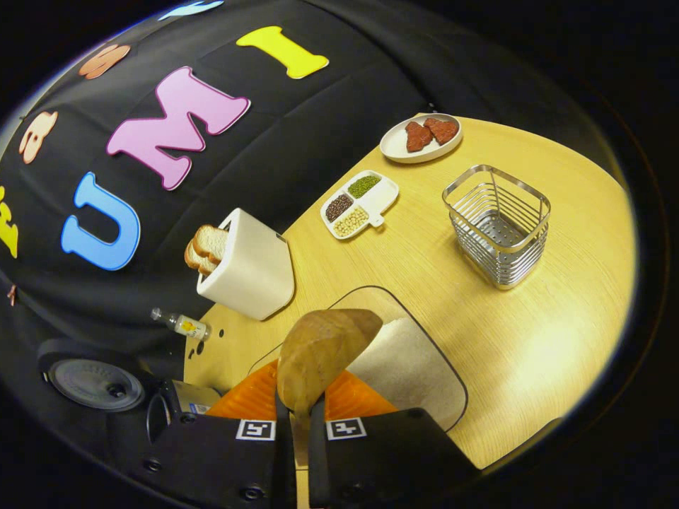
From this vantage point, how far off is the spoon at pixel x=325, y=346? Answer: About 80 mm.
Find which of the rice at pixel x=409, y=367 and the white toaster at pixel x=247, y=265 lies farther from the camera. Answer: The white toaster.
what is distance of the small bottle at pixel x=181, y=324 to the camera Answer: About 478 mm.
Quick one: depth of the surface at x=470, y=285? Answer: About 242 mm.
